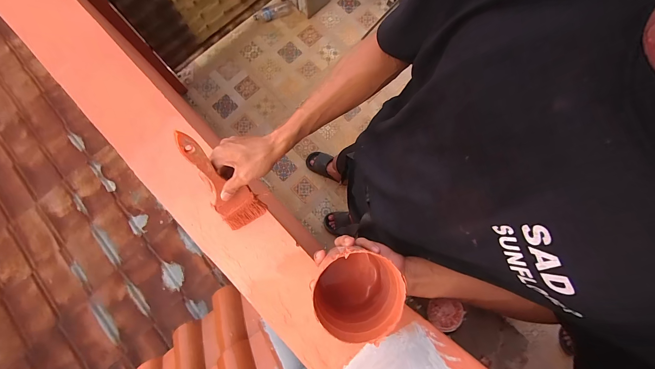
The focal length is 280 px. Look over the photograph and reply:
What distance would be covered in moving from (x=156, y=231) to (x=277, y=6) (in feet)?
5.01

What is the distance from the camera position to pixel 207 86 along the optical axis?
1601 mm

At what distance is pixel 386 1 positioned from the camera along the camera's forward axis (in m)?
1.66

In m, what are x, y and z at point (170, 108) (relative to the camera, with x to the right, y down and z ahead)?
(-0.299, -0.145, 0.525)

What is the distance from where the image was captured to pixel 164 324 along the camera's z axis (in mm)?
1503

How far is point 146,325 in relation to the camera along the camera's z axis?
1505 mm

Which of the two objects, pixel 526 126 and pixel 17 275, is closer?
pixel 526 126

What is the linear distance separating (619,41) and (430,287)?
344mm

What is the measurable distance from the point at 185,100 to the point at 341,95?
1379mm

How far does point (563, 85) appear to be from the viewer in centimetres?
17.5

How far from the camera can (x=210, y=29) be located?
1.50 m

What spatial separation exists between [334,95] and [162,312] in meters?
1.68

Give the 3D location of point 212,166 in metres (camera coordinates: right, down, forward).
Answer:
(-0.165, -0.026, 0.397)

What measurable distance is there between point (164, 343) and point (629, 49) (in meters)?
1.86

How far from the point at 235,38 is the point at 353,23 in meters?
0.71

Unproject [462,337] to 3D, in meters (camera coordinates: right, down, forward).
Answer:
(0.672, 0.759, 1.370)

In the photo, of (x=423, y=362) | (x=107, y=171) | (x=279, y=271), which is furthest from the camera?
(x=107, y=171)

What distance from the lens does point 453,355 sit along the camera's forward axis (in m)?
0.28

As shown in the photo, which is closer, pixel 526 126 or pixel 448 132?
pixel 526 126

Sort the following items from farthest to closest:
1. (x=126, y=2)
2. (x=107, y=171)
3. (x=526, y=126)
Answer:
(x=107, y=171) → (x=126, y=2) → (x=526, y=126)

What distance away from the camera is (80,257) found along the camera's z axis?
62.85 inches

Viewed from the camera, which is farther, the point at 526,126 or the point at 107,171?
the point at 107,171

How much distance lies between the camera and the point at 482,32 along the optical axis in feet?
0.72
